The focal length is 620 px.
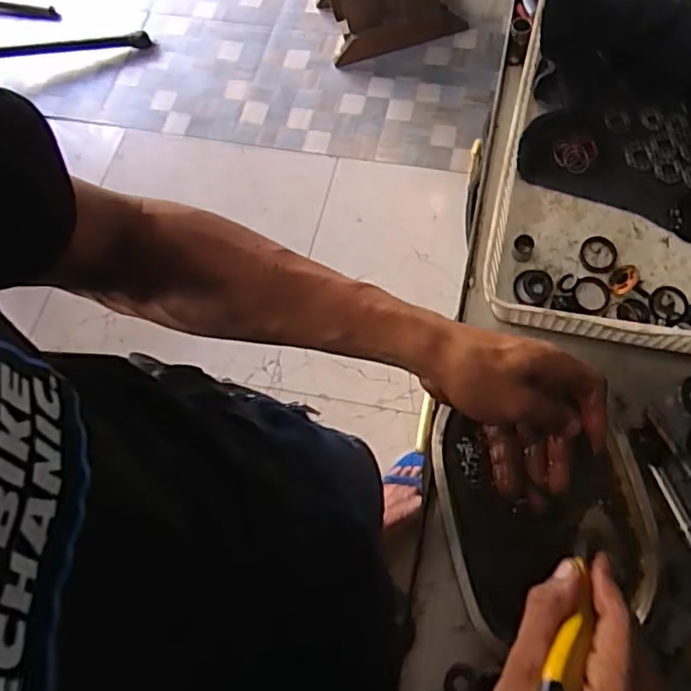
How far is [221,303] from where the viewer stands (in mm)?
446

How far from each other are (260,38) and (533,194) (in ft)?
4.746

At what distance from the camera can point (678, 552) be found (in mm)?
497

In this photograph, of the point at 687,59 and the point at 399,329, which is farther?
the point at 687,59

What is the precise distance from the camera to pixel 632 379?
1.732ft

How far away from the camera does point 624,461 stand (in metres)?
0.497

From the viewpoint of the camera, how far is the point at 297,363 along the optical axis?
1.471 meters

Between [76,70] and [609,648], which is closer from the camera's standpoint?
[609,648]

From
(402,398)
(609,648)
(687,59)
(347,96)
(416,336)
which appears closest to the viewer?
(609,648)

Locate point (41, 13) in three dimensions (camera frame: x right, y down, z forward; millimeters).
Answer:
(-895, -1000, 1876)

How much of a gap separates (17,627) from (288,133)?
5.003 feet

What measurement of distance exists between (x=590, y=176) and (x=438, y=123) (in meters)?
1.068

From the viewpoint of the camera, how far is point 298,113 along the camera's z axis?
5.387 feet

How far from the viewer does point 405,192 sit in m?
1.481

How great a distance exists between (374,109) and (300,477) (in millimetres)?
1274

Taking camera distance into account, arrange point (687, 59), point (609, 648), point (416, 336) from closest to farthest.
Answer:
point (609, 648) < point (416, 336) < point (687, 59)

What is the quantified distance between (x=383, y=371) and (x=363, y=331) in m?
1.002

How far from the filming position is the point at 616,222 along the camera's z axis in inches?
21.58

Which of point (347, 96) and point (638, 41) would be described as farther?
point (347, 96)

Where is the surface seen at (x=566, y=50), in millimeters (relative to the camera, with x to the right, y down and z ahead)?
(234, -313, 583)

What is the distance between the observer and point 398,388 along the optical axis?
142.5cm

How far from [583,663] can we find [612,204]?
1.238ft

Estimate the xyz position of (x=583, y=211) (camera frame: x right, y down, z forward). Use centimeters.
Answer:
(22.9, -12.8, 55.7)
